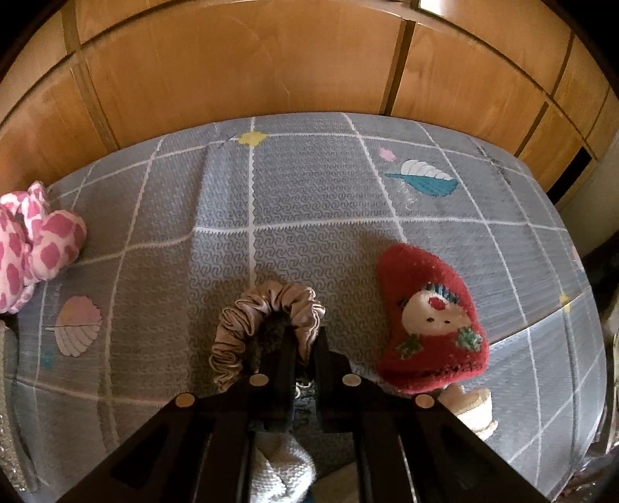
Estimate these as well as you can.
The distance from the camera to pixel (283,228) is 6.1 in.
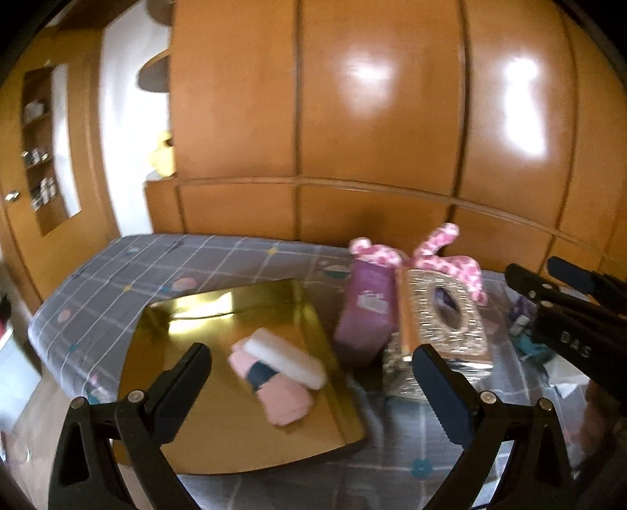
The distance from the camera to pixel (328,201) is 22.1 in.
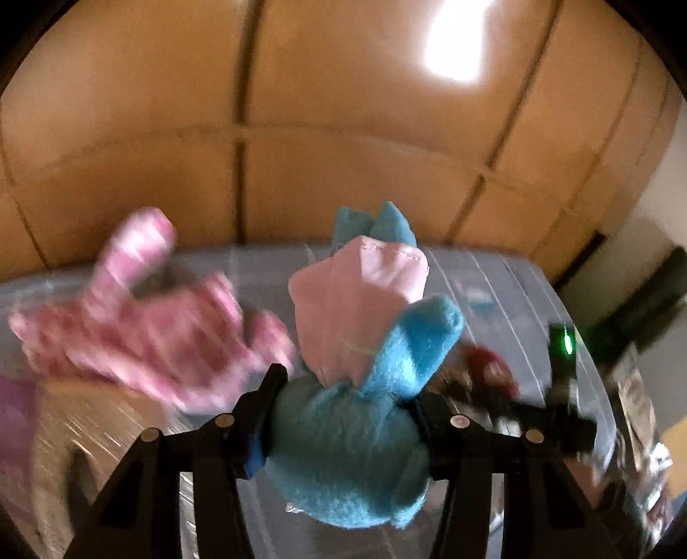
The distance from the camera to pixel (179,402) is 5.2 in.
